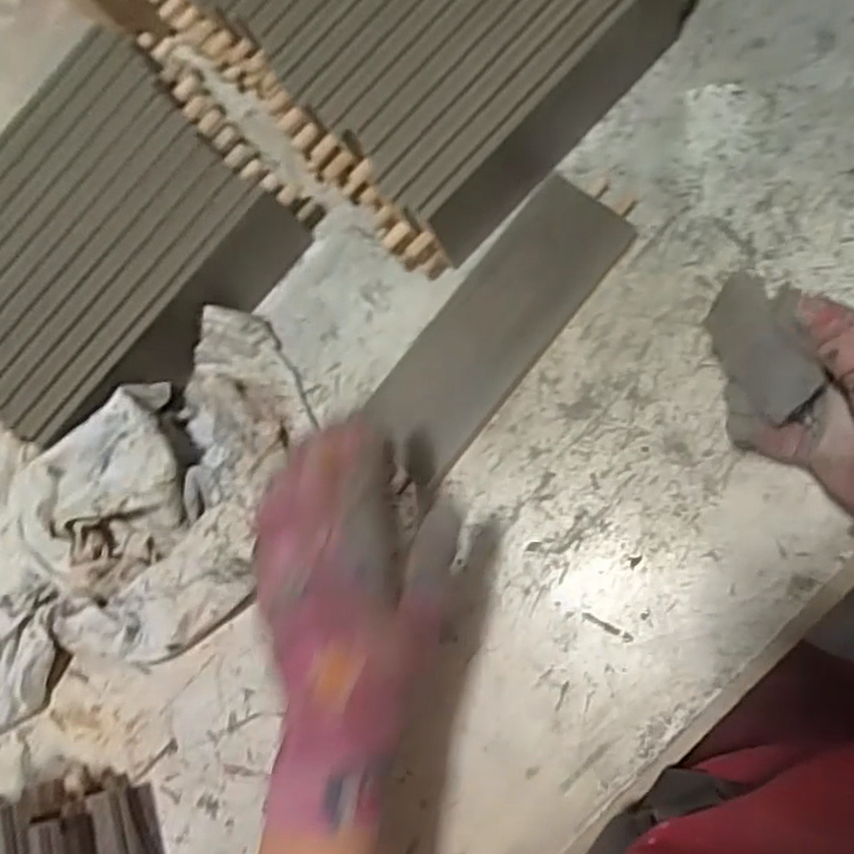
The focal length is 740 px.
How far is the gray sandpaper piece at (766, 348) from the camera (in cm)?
36.1
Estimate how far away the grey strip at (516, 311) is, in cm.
45.0
